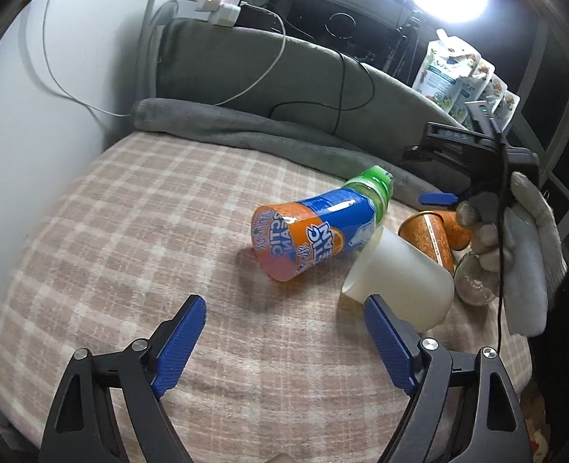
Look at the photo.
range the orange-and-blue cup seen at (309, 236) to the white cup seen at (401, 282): 9 centimetres
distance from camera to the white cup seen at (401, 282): 18 centimetres
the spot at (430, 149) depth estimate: 18 centimetres
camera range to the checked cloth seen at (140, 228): 19 centimetres
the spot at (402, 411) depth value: 14 centimetres
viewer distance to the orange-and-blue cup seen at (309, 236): 18 centimetres
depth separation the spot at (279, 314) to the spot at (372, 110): 15 centimetres
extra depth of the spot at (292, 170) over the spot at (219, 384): 22 centimetres
